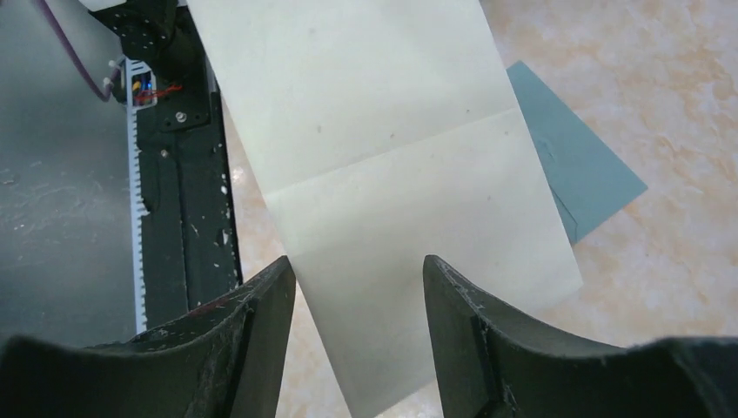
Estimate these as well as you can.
- the sheet at (367,91) fingertip range: 7.3 centimetres.
